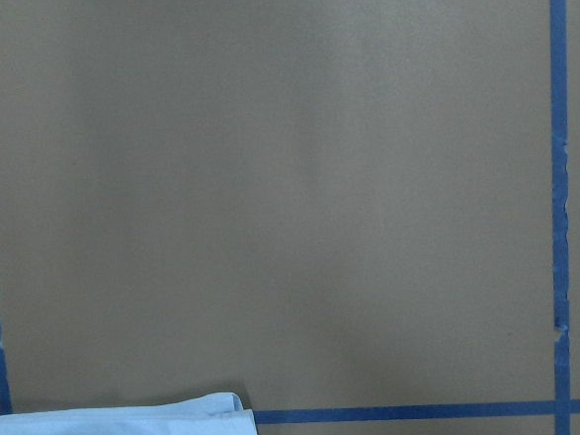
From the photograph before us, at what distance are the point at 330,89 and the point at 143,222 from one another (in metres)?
0.157

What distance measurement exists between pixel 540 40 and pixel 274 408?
0.305 meters

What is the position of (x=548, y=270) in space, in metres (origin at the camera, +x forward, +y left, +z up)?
(0.303, -0.173, -0.035)

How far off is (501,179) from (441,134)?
0.050m

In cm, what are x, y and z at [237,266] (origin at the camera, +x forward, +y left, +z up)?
(31.7, 3.6, -3.4)

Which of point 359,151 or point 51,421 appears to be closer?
point 359,151

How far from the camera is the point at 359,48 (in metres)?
0.301

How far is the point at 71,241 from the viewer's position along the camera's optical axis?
32.3 cm

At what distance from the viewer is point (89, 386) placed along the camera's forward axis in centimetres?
33.0

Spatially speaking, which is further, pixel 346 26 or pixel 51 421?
pixel 51 421

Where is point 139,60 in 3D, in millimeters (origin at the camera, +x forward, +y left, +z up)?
(310, 102, 106)

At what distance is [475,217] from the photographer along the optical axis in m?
0.304

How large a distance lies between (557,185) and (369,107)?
0.440 feet

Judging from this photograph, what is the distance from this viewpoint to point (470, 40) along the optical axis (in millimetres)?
296

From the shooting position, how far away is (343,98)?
30.4 centimetres

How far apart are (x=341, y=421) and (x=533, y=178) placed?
21.1cm

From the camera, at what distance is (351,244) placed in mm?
311

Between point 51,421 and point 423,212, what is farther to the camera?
point 51,421

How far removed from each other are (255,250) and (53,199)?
0.480 ft

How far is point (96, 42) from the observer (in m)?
0.311

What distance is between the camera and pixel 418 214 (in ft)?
1.006
